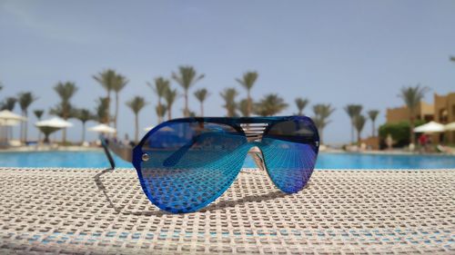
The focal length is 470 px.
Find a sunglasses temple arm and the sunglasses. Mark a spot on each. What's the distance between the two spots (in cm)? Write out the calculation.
Sunglasses temple arm: at (185, 150), depth ~ 35.2 cm
Sunglasses: at (217, 156), depth ~ 35.6 cm
Gap in the image plane ~ 2.5 cm
Depth gap = 35.6 - 35.2 = 0.4 cm
Distance = sqrt(gap in the image plane**2 + depth gap**2) = sqrt(2.5**2 + 0.4**2) = 2.5 cm
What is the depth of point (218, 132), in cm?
36.1
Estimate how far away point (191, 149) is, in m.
0.353
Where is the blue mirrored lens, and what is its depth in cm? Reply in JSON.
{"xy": [190, 163], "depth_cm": 34.6}
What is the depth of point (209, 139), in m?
0.357
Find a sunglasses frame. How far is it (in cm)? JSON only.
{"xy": [229, 122], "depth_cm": 36.3}
